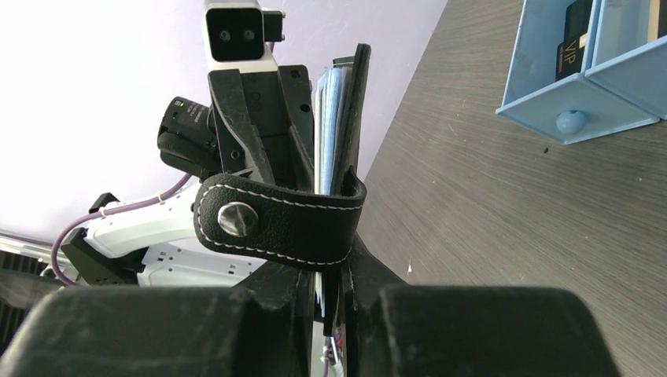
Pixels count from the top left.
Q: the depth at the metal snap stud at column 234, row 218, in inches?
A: The camera is 3.4 in from the metal snap stud at column 234, row 218.
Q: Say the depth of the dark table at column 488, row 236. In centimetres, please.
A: 35.1 cm or so.
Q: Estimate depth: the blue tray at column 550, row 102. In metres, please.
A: The camera is 0.250 m from the blue tray at column 550, row 102.
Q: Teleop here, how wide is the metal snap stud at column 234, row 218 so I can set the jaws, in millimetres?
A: I'd estimate 10 mm.
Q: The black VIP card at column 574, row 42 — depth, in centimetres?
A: Maybe 29.1 cm.
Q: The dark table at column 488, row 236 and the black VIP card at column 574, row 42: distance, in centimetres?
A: approx 19.2 cm
